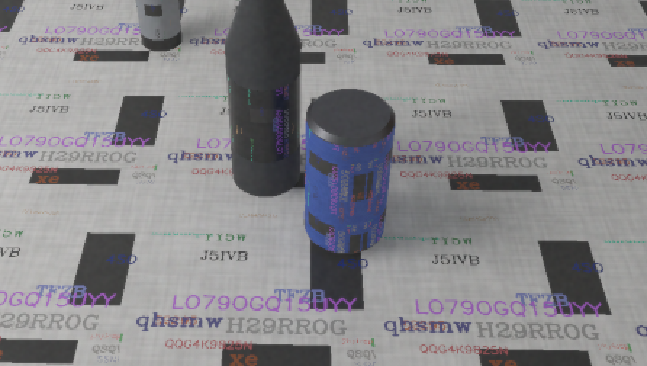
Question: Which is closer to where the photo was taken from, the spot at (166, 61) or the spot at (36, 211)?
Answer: The spot at (36, 211), it seems.

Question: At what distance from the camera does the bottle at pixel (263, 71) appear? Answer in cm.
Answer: 64.1 centimeters from the camera.

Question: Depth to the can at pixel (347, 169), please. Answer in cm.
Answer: Close to 62.0 centimeters.

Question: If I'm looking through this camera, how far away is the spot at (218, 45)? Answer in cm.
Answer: 89.6 centimeters or so.

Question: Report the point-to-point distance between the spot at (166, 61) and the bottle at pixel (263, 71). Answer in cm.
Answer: It's about 26.3 centimeters.

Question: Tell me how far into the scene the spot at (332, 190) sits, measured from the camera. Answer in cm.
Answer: The depth is 63.8 centimeters.

